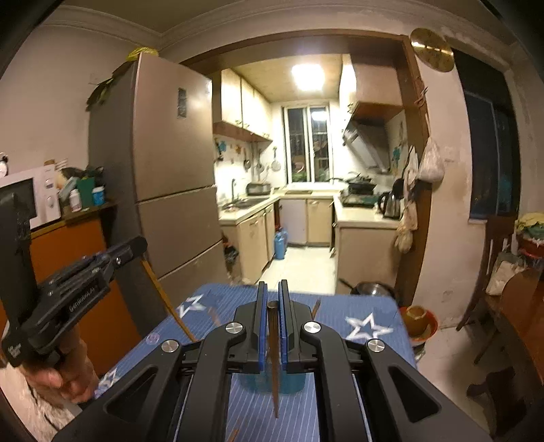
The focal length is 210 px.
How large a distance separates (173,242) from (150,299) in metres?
0.318

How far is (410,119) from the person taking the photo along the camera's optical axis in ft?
3.315

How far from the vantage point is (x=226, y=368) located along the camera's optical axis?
58 mm

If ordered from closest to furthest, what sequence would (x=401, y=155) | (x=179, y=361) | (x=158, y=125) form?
(x=179, y=361) → (x=158, y=125) → (x=401, y=155)

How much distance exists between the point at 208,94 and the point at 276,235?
6.771 ft

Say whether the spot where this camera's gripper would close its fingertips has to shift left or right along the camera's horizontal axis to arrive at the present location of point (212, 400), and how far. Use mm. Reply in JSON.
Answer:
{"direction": "left", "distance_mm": 17}

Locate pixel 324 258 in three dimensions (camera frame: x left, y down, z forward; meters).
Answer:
(-0.716, 0.360, 2.712)

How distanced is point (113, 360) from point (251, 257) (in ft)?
5.008

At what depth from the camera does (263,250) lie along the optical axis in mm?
2351

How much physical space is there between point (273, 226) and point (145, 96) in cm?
220.2

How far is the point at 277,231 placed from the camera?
120.84 inches

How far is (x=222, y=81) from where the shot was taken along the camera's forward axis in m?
1.546

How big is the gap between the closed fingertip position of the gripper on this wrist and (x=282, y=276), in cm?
228.9

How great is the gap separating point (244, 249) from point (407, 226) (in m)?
1.336

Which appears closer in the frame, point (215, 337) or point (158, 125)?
point (215, 337)

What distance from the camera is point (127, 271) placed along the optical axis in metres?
0.891

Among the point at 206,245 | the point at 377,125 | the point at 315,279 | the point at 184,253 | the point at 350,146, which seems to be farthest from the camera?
the point at 350,146

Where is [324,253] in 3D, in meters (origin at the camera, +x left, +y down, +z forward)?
(-0.758, 0.309, 2.874)

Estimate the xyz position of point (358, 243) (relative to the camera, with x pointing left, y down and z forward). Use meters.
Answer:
(-0.644, 0.089, 1.455)

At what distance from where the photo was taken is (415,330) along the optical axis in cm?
96.4

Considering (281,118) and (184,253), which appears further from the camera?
(281,118)

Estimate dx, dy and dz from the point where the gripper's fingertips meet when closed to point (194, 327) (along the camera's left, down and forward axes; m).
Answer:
(0.244, 0.270, 0.456)

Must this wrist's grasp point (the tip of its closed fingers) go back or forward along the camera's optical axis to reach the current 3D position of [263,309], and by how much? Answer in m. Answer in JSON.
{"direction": "back", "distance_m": 0.032}

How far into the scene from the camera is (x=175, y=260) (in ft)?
3.048

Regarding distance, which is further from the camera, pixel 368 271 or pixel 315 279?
pixel 315 279

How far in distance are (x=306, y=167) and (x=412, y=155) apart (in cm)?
240.4

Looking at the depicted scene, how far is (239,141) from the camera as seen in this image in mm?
2886
